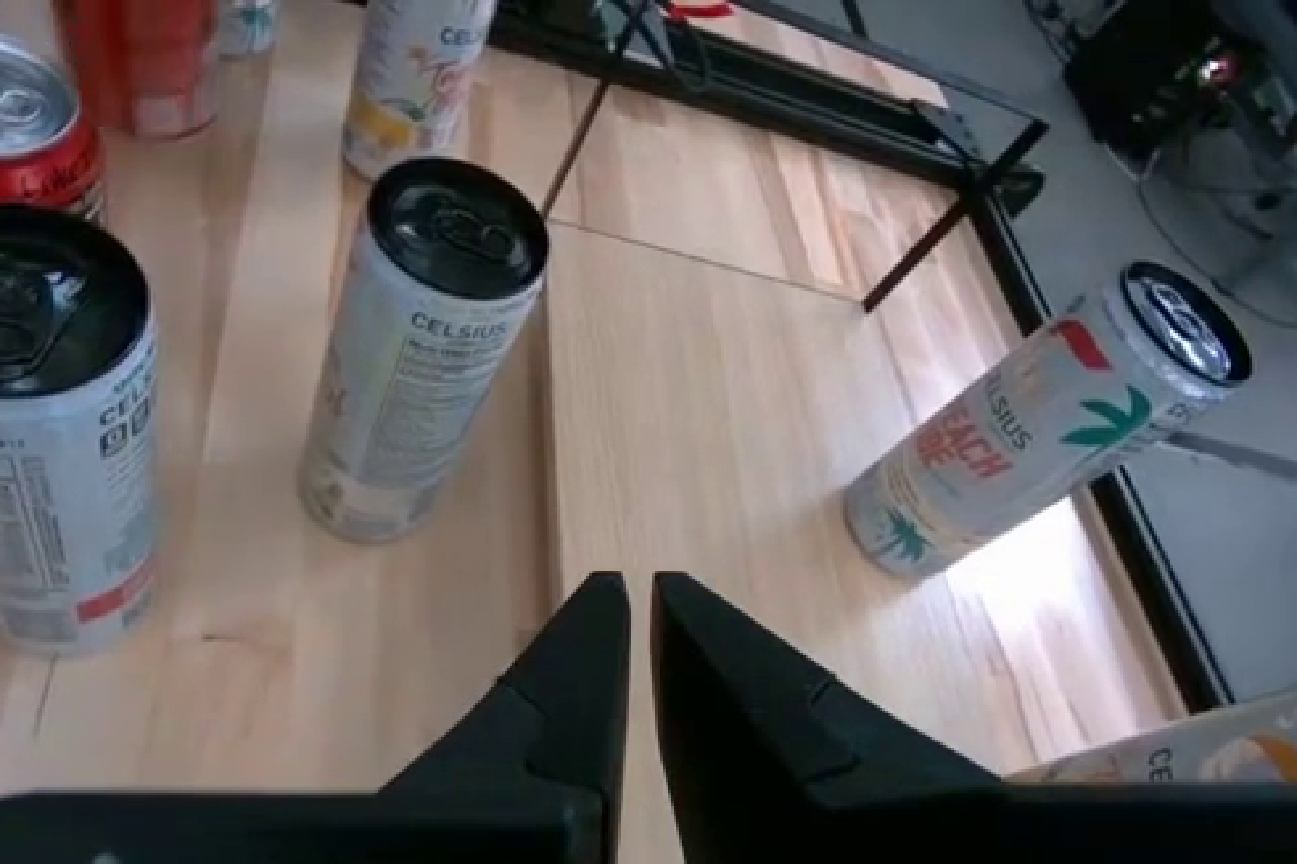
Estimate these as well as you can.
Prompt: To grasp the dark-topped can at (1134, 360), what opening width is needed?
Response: 53 millimetres

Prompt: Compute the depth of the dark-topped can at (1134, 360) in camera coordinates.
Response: 281 millimetres

